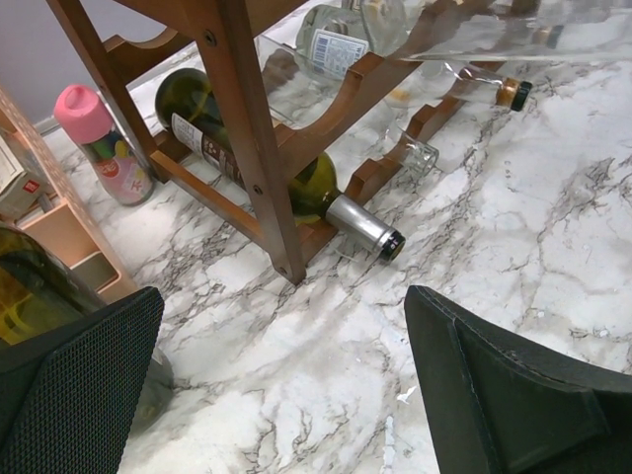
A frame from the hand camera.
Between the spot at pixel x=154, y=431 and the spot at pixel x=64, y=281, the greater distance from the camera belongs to the spot at pixel x=154, y=431.
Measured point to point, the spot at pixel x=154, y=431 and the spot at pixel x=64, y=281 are 0.17m apart.
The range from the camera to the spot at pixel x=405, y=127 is 0.48m.
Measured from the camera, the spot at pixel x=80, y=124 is 0.37m away.
